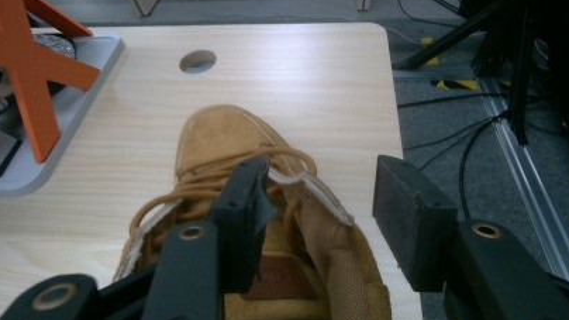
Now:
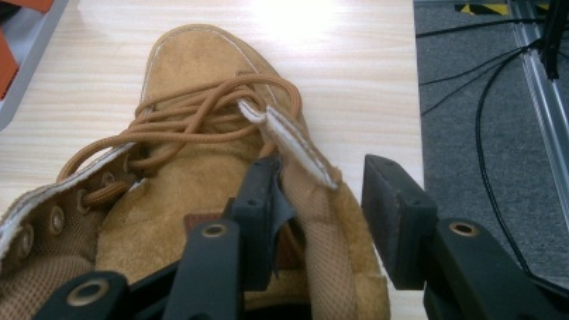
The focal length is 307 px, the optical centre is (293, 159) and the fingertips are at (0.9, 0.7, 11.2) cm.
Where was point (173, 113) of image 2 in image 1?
[211, 176]
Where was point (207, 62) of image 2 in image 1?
[234, 135]
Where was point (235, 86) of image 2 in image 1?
[261, 155]
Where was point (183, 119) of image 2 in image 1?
[218, 180]
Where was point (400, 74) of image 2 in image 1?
[388, 143]
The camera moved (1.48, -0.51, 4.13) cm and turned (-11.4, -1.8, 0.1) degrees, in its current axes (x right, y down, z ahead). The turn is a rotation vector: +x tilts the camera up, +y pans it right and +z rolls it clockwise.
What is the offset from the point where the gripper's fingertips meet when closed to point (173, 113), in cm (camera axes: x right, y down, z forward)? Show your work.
Same point in image 1: (211, 176)
Lens distortion: small
Corrected for the turn = (211, 176) rotated by (11.4, 1.8, -0.1) degrees = (221, 115)
Parallax in x = 221 - 173 = 48 px
Pixels from centre = 221 - 293 = -72 px
Depth = (focal length × move right - pixels from centre × move ahead) / parallax = (307 × 1.48 - (-72) × 4.13) / 48 = (454.36 - (-297.36)) / 48 = 751.72 / 48 = 15.7 cm
Right of the camera = (x - centre x) × depth / focal length = (173 - 293) × 15.7 / 307 = -6.1 cm
Down from the camera = (y - centre y) × depth / focal length = (113 - 159) × 15.7 / 307 = -2.4 cm
From the fingertips = (right, down, depth) - fingertips = (-6.1, -2.4, 15.7) - (0.9, 0.7, 11.2) = (-7.0, -3.1, 4.5) cm
If I closed now, would that point be between the fingertips? no
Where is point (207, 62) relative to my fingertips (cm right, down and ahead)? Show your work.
Same point in image 1: (234, 135)
Lens distortion: small
Corrected for the turn = (234, 135) rotated by (11.4, 1.8, -0.1) degrees = (242, 72)
Parallax in x = 242 - 207 = 35 px
Pixels from centre = 242 - 293 = -51 px
Depth = (focal length × move right - pixels from centre × move ahead) / parallax = (307 × 1.48 - (-51) × 4.13) / 35 = (454.36 - (-210.63)) / 35 = 664.99 / 35 = 19.0 cm
Right of the camera = (x - centre x) × depth / focal length = (207 - 293) × 19.0 / 307 = -5.3 cm
Down from the camera = (y - centre y) × depth / focal length = (62 - 159) × 19.0 / 307 = -6.0 cm
From the fingertips = (right, down, depth) - fingertips = (-5.3, -6.0, 19.0) - (0.9, 0.7, 11.2) = (-6.2, -6.7, 7.8) cm
If I closed now, would that point be between the fingertips? no
